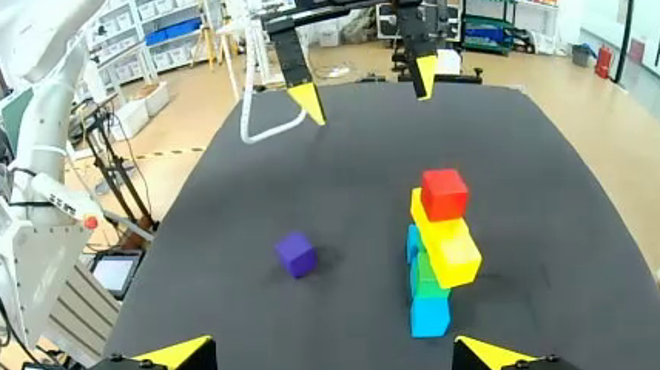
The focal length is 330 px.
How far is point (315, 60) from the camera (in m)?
3.19
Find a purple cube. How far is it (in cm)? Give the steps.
Position in the image: (296, 253)
Endpoints: (283, 237), (311, 272)
Span in the image = √((311 − 283)² + (272 − 237)²) = 45 px
Real span ≈ 4.8 cm
Depth = focal length × real span ÷ span in the image = 330 × 4.8 ÷ 45 = 35.2 cm
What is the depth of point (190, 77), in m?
3.34
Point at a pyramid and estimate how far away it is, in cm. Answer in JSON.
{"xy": [432, 255], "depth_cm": 25.8}
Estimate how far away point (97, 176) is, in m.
2.03
